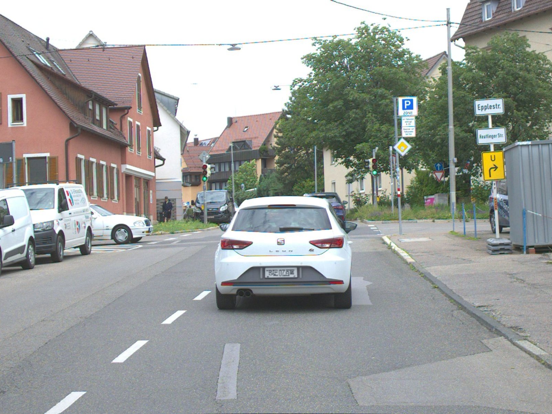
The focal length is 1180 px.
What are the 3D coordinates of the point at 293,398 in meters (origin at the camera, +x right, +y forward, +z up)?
(0.13, 8.84, -1.42)

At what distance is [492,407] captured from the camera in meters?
8.49

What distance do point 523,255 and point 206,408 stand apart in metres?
16.2

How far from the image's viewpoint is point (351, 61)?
64211 millimetres

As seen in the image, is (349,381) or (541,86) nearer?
(349,381)

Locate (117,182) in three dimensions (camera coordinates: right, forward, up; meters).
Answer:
(-7.34, 54.80, 1.14)

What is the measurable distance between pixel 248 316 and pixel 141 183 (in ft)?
153

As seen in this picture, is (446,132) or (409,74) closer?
(446,132)

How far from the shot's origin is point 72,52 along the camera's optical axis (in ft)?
204

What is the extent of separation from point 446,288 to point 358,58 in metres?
50.5

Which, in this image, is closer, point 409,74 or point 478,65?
point 478,65

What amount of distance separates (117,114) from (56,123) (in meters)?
7.10

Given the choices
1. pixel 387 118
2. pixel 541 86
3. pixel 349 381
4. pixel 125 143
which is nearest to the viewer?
pixel 349 381

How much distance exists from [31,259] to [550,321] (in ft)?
49.1

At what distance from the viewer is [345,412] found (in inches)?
328

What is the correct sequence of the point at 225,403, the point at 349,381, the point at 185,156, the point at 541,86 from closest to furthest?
the point at 225,403
the point at 349,381
the point at 541,86
the point at 185,156

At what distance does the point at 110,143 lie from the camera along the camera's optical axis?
5353 centimetres

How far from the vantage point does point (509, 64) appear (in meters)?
55.0

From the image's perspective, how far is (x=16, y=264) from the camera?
24430mm

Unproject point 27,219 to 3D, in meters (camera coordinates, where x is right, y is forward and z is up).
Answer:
(-5.39, 25.72, -0.27)

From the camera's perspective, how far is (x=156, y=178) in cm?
6380

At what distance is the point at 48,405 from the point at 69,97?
42.1m

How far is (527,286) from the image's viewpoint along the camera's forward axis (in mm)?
17603
